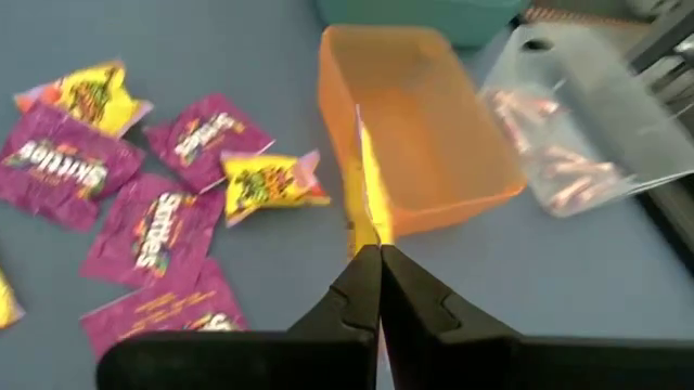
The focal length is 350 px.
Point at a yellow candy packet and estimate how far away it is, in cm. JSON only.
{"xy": [273, 182], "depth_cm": 26.5}
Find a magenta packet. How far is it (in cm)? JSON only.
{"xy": [210, 129], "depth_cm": 29.0}
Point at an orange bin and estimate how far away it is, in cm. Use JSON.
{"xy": [392, 66], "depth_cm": 35.7}
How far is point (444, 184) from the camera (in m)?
0.339
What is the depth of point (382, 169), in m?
0.327
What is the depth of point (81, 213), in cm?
23.5
